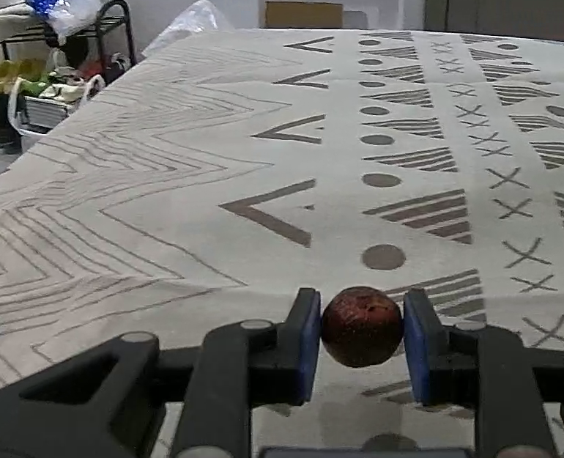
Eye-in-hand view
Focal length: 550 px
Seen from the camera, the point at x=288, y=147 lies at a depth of 30 cm.
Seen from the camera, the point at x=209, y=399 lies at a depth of 8 cm.
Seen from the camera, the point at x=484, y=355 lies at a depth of 9 cm.
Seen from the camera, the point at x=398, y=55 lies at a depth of 42 cm.
